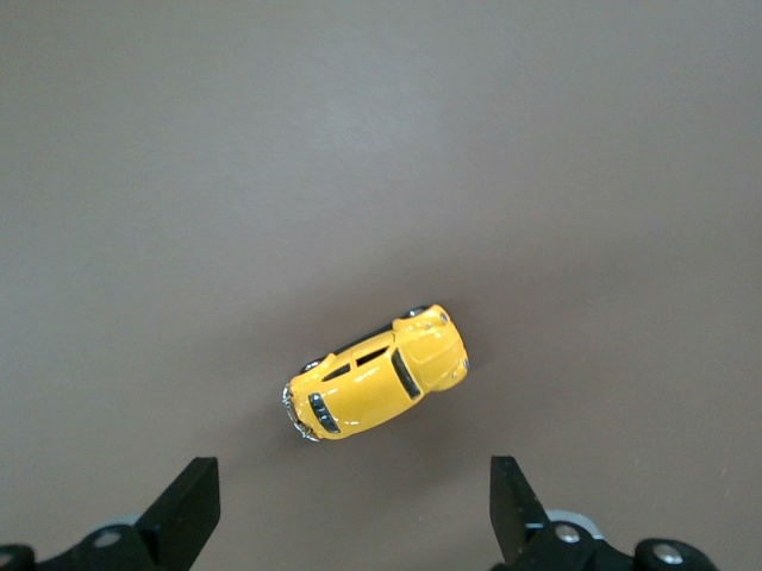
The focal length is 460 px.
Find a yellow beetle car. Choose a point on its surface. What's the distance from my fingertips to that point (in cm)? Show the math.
Where the fingertips would meet: pixel (355, 465), depth ≈ 16.4 cm
Yellow beetle car: pixel (372, 380), depth ≈ 24.8 cm
Ahead = object depth - fingertip depth = 24.8 - 16.4 = 8.4 cm
Right of the fingertips ≈ 0.4 cm
Down from the fingertips ≈ -1.4 cm
Straight-line distance = √(ahead² + right² + down²) = √(8.4² + 0.4² + (-1.4)²) = 8.5 cm
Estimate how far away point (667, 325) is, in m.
0.287
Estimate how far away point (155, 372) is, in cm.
27.5
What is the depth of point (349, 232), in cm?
26.9
